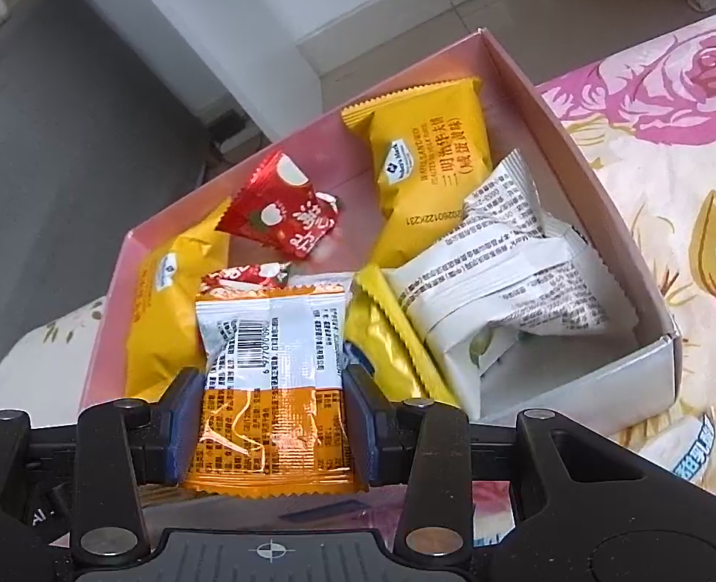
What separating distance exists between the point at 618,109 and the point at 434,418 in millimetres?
207

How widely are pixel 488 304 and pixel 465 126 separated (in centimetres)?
9.7

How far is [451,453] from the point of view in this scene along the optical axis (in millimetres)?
86

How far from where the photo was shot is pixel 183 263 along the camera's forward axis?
26.9 cm

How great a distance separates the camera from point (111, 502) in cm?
6.3

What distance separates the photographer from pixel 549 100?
0.868 feet

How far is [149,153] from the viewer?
2.847ft

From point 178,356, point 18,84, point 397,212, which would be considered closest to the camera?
point 397,212

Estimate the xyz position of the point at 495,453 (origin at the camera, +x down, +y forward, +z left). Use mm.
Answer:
(29, 94, -25)

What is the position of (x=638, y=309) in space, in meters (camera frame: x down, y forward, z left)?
(0.007, 0.149, -0.083)

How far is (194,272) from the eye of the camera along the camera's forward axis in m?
0.269

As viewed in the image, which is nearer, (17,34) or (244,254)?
(244,254)

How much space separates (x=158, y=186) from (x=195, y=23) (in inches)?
12.28

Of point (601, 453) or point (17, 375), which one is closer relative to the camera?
point (601, 453)

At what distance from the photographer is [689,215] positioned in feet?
0.623

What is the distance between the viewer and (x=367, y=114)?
26.3 cm

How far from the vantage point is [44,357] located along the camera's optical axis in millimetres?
376

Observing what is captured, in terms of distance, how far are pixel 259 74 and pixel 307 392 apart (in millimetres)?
748

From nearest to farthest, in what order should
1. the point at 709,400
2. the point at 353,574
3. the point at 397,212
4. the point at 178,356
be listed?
the point at 353,574 → the point at 709,400 → the point at 397,212 → the point at 178,356

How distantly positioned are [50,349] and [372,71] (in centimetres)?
83.4

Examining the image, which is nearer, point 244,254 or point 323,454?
point 323,454

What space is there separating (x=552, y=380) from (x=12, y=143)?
0.692 m

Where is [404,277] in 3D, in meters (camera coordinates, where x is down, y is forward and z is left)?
(-0.004, 0.179, -0.015)
